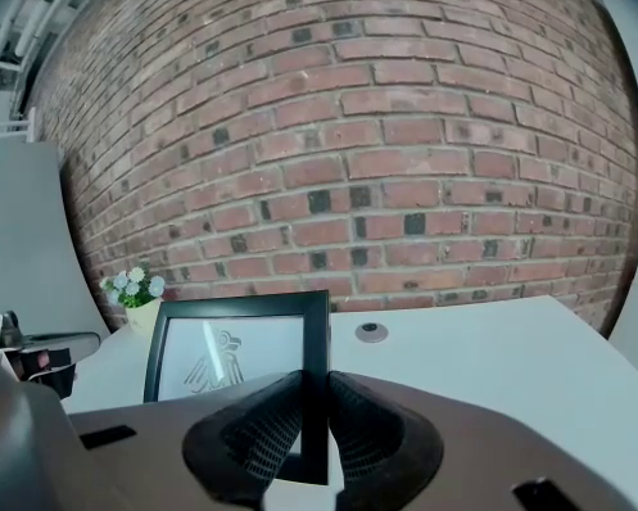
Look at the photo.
> What is the direct line distance between the spot at (438, 353) and the spot at (439, 298) (mm)?
166
> What is the direct line distance between the spot at (179, 358) and the spot at (277, 229) (mm)?
307
> What is the direct line distance between the spot at (419, 338) and the spot at (188, 292) (mm)?
570
> What distance separates the spot at (179, 358) from the camera (mm)?
112
